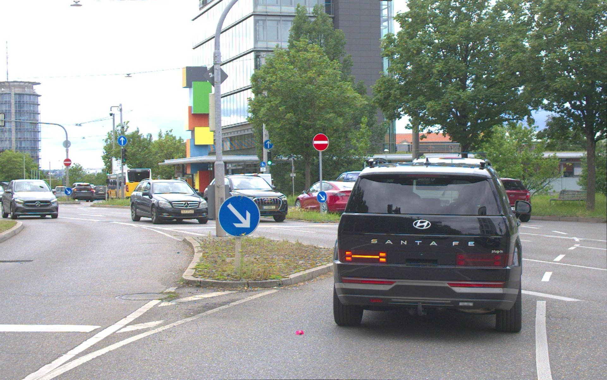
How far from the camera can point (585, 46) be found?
36644mm

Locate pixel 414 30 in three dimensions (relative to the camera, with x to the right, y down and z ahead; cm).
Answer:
(475, -652, 4570)

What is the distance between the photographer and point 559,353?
1033 cm

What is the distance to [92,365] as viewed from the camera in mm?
9387

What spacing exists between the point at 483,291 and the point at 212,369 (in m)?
2.53

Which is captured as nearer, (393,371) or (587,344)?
(393,371)

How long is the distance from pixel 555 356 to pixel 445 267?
4.74 ft

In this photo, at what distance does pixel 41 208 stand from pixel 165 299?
2907cm

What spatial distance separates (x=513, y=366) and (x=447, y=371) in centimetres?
68

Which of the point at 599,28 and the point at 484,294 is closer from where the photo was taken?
the point at 484,294

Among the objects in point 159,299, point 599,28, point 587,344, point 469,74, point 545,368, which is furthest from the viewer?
point 469,74

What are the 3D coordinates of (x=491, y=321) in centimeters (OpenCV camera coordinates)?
(171, 121, 972)

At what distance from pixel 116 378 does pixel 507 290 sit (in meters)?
3.57

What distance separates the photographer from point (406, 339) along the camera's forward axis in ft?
35.4

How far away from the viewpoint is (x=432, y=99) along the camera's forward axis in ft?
147

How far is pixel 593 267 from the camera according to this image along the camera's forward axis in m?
19.8

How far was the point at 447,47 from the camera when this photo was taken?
43.4 meters

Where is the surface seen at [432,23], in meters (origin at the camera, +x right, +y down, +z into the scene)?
(5.47, -6.77, 45.44)

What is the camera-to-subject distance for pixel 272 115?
58.7 metres

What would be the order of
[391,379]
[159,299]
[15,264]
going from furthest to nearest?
[15,264] > [159,299] > [391,379]

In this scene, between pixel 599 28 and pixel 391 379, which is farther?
pixel 599 28

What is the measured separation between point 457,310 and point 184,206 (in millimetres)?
25093

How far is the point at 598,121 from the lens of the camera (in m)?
38.7
